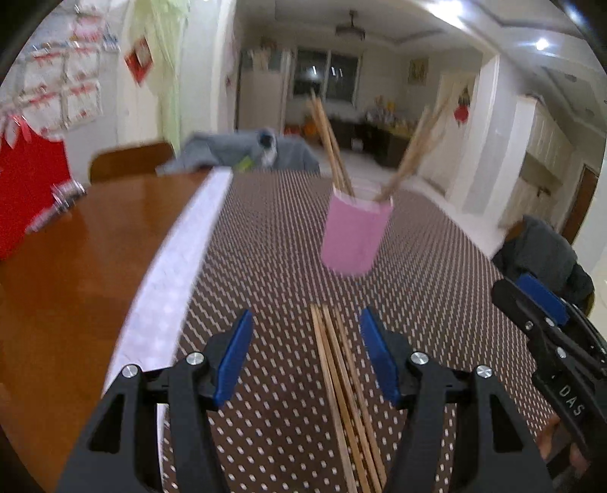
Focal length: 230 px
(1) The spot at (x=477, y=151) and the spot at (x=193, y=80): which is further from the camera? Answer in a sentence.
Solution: Of the spot at (x=477, y=151) and the spot at (x=193, y=80), the more remote from the camera is the spot at (x=477, y=151).
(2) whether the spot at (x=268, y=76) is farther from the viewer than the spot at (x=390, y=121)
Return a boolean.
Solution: false
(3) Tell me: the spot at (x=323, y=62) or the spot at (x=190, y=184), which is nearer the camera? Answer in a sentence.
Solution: Comparing the spot at (x=323, y=62) with the spot at (x=190, y=184), the nearer to the camera is the spot at (x=190, y=184).
